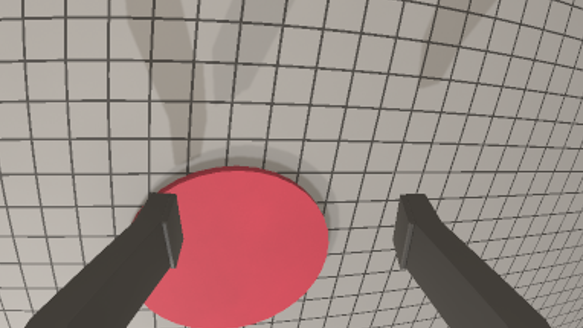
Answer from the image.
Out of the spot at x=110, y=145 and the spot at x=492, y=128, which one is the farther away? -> the spot at x=492, y=128
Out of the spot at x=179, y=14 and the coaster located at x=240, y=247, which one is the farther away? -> the coaster located at x=240, y=247
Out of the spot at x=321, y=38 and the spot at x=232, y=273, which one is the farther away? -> the spot at x=232, y=273
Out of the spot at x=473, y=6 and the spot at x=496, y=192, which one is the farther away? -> the spot at x=496, y=192
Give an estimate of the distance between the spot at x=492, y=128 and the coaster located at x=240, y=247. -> around 130 mm
